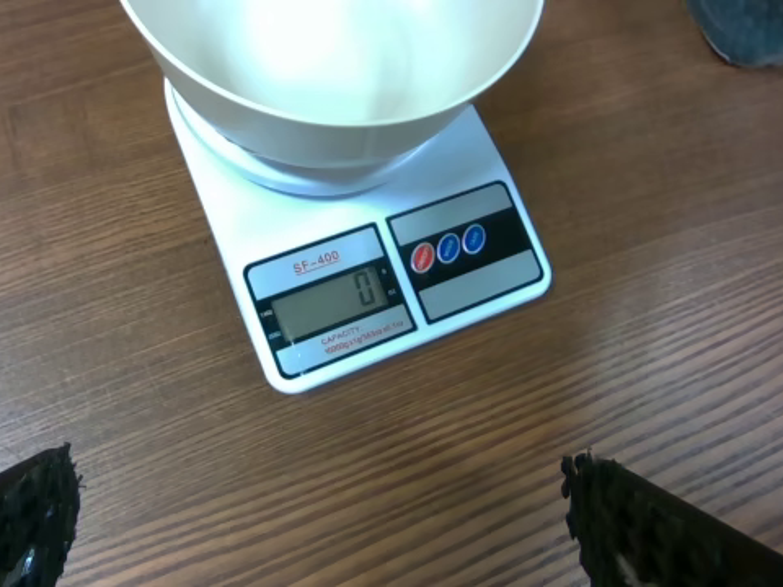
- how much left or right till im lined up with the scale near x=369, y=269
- Right: 1.7cm
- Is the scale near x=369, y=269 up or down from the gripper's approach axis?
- Down
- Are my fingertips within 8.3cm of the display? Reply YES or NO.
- NO
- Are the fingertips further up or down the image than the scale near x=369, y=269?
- Down
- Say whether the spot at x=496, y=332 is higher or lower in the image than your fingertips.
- Higher
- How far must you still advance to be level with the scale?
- 16.0cm
